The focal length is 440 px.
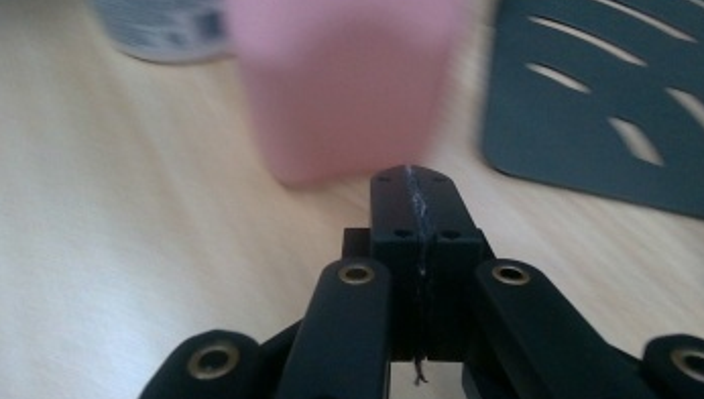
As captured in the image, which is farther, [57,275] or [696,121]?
[696,121]

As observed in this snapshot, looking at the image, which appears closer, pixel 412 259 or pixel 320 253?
pixel 412 259

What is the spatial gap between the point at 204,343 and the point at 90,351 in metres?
0.09

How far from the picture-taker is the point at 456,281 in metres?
0.08

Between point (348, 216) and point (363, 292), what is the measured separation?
0.09m

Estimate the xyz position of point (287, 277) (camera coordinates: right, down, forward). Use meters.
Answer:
(-0.021, 0.026, 0.146)

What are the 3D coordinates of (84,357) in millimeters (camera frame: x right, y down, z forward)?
(-78, 46, 132)

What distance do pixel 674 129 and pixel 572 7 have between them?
0.09 meters

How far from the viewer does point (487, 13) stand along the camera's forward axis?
0.765 feet

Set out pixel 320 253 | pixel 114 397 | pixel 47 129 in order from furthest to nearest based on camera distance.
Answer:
1. pixel 47 129
2. pixel 320 253
3. pixel 114 397

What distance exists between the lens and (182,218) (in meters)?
0.16

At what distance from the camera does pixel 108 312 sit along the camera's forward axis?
0.14 meters

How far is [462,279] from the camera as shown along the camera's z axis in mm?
78

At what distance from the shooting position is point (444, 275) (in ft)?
0.25

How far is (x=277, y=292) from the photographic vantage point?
0.14 m

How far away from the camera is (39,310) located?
0.14 meters

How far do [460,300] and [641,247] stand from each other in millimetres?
114

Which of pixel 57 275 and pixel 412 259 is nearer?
pixel 412 259

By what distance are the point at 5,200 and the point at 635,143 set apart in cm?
24.6

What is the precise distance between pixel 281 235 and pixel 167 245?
38 mm

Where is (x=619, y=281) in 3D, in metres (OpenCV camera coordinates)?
(0.091, 0.028, 0.148)

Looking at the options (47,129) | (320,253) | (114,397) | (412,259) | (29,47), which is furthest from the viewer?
(29,47)

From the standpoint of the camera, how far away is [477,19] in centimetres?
23.1
